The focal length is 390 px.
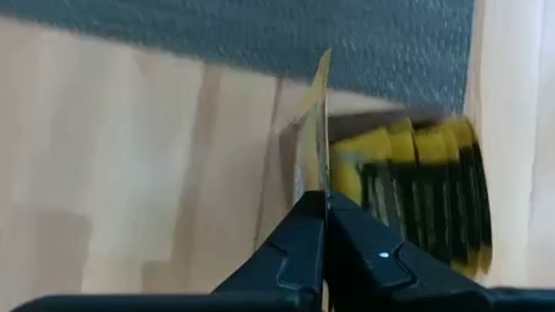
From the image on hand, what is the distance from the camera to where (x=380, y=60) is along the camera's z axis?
0.248 metres

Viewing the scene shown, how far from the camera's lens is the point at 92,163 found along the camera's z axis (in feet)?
0.723

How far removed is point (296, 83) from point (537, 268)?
19.7 cm

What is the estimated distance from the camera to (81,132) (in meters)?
0.221

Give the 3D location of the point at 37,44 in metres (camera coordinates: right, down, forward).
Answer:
(-0.132, -0.062, 0.220)

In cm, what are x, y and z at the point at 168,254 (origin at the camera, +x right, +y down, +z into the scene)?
(-6.0, 5.4, 22.2)

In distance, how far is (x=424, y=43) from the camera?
0.253 meters

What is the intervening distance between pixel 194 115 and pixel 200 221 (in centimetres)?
6.0

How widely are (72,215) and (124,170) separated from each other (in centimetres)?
3.6

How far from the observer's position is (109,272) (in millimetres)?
218

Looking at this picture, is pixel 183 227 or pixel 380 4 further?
pixel 380 4

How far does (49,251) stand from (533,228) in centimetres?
29.2

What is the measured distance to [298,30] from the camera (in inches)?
9.53

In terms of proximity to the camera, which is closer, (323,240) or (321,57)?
(323,240)

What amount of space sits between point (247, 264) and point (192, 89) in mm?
178

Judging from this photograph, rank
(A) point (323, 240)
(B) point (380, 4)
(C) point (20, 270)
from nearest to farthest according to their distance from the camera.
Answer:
(A) point (323, 240)
(C) point (20, 270)
(B) point (380, 4)

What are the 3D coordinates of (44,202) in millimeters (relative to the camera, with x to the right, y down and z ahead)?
(-124, 25, 216)

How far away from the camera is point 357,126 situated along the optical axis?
242 millimetres

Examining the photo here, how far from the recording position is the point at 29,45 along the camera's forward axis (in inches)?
8.66

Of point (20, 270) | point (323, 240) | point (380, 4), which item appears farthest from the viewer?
point (380, 4)

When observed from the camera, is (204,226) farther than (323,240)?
Yes

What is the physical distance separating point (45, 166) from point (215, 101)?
0.320ft

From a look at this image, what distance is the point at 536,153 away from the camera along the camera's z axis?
25.9 centimetres
